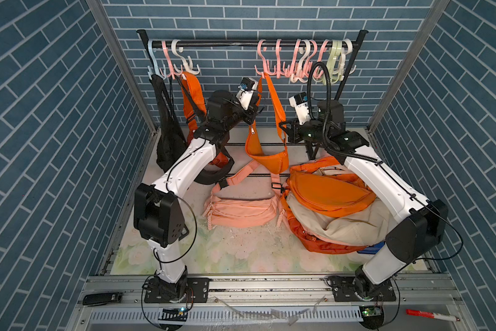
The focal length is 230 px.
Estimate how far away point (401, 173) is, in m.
1.036
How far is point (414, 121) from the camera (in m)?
0.947
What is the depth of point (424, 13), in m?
0.838
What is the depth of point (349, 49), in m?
0.661
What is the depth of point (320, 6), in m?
0.813
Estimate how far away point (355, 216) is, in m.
0.762
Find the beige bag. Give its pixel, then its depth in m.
(369, 226), 0.689 m
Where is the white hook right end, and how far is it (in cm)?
(347, 45), 65.5 cm
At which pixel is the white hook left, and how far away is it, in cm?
(186, 67), 72.8 cm
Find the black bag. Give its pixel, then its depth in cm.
(173, 138), 87.5 cm
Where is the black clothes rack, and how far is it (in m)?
(147, 43), 0.638 m
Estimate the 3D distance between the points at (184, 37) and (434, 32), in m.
0.950
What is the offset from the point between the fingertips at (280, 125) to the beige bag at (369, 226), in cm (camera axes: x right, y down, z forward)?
25.7, 31.4, -9.4
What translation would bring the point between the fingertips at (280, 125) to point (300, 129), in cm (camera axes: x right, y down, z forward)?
5.0, 2.1, -8.7
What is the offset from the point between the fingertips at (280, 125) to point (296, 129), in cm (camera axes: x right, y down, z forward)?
3.5, 2.4, -9.8
